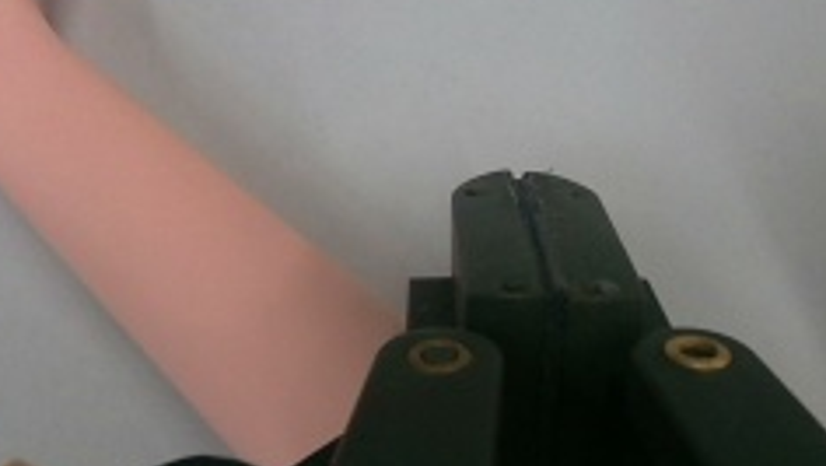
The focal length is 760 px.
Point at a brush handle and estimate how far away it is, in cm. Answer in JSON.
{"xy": [250, 317], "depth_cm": 9.8}
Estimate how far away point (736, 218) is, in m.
0.13
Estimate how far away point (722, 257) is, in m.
0.13
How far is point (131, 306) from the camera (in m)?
0.11
